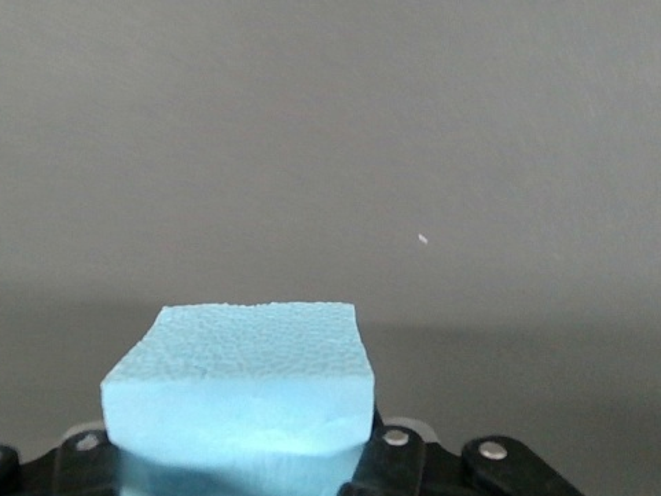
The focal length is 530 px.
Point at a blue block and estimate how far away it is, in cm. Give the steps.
Pixel: (239, 381)
Edges: (106, 423), (371, 418)
Span in pixels = √((371 - 106)² + (423 - 418)²) = 265 px
Real span ≈ 5.6 cm
Depth = focal length × real span / span in pixels = 530 × 5.6 / 265 = 11.2 cm
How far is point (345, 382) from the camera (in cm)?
10.9
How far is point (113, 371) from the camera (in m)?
0.115
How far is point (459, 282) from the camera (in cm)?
29.7
